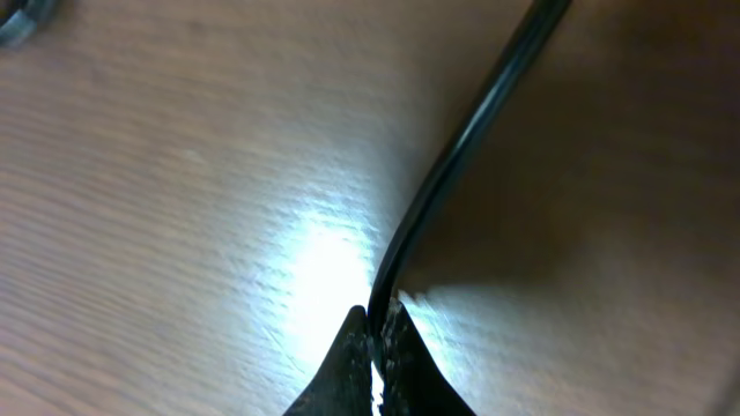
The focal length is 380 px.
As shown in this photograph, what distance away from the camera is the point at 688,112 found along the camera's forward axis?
8.1cm

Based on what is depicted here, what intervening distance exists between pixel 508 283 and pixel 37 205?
158 mm

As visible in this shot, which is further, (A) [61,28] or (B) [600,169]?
(A) [61,28]

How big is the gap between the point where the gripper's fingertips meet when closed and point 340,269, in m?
0.023

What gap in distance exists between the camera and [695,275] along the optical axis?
0.289 feet

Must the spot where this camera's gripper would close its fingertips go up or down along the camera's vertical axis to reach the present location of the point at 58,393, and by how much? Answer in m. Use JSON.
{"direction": "down", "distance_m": 0.041}

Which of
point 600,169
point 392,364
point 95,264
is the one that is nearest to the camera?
point 392,364

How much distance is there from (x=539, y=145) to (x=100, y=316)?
0.513 feet

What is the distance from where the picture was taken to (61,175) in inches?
4.92

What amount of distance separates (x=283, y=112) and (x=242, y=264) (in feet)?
0.159

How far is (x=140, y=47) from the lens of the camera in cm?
10.7

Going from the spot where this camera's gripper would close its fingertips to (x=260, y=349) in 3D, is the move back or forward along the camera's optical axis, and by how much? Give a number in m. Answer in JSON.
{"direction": "forward", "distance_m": 0.028}

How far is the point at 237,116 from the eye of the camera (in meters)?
0.105

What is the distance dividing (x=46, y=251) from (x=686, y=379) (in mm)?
203

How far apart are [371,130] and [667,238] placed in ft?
0.248

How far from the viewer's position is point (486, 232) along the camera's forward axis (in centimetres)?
9.7

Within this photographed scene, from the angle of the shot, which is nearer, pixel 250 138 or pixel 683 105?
pixel 683 105

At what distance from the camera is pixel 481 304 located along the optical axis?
102 millimetres

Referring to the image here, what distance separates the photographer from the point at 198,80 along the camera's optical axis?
10.6 centimetres

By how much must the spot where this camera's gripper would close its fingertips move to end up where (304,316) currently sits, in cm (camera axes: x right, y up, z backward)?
(-1.9, 0.1, -2.1)

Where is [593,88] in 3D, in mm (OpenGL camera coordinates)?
(51, 27, -84)

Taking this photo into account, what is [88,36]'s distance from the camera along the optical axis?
0.362 feet

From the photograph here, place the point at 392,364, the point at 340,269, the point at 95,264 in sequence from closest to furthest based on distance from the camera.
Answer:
the point at 392,364 → the point at 340,269 → the point at 95,264

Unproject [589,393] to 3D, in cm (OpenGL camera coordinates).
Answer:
(6.0, -5.1, -10.0)

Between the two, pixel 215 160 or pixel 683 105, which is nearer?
pixel 683 105

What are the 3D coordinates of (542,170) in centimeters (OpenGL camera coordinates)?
(4.3, 0.9, -9.1)
